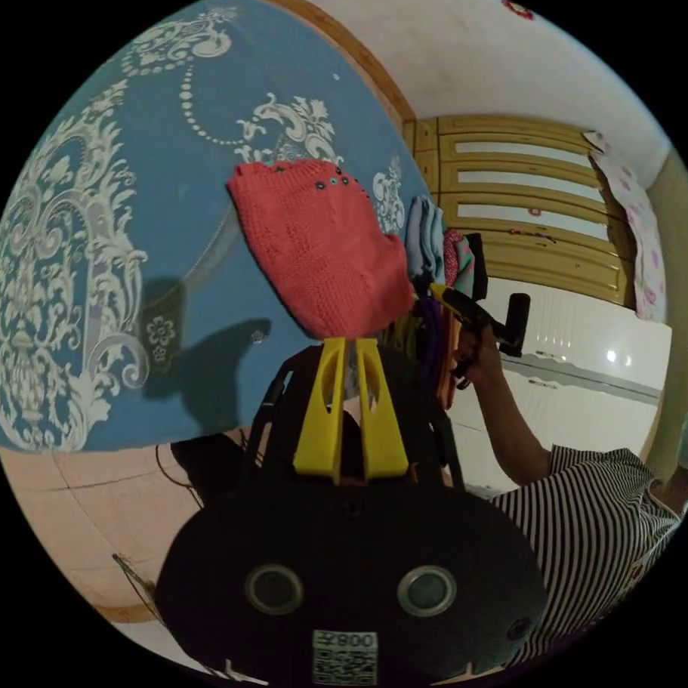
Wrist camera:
is the spot at pixel [476, 239] more distant from the lens than the spot at pixel [510, 364]
A. Yes B. No

B

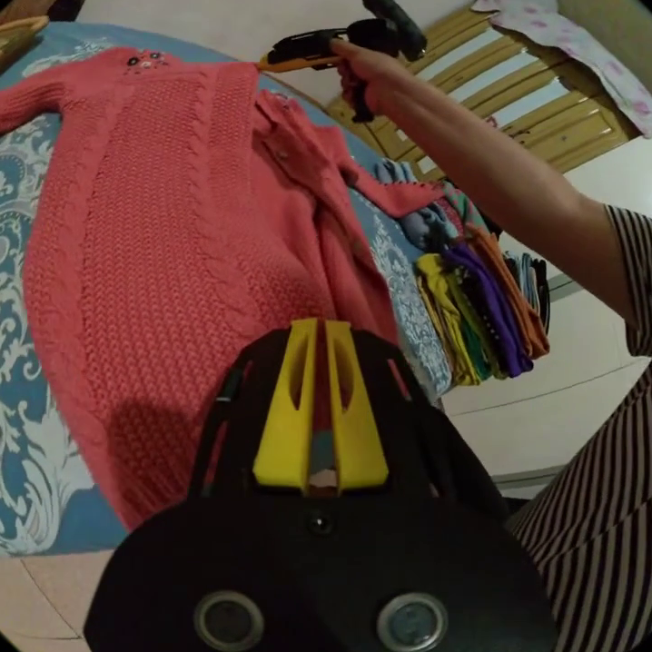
is the spot at pixel [386, 139] more distant from the lens than the spot at pixel [510, 346]
A. Yes B. No

A

